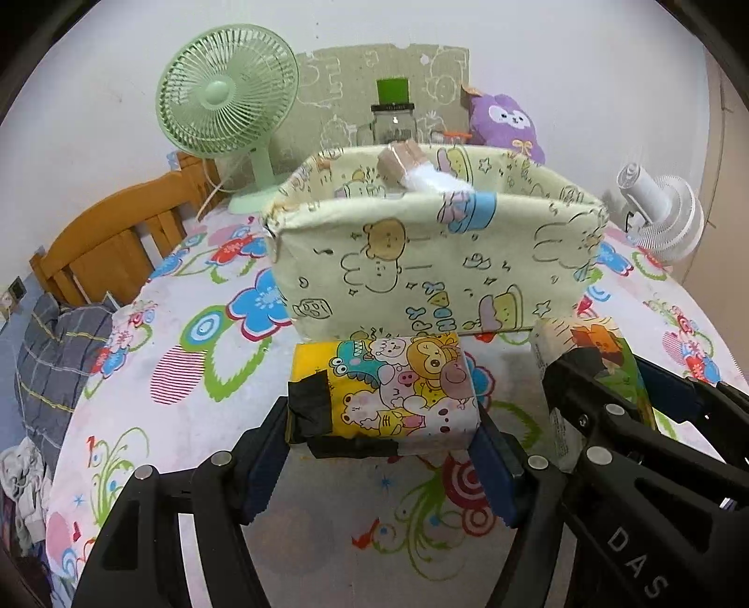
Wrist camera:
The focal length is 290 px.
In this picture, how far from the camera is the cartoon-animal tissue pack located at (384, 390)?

The depth is 10.8 centimeters.

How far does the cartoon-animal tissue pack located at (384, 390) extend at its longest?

About 7.2 centimeters.

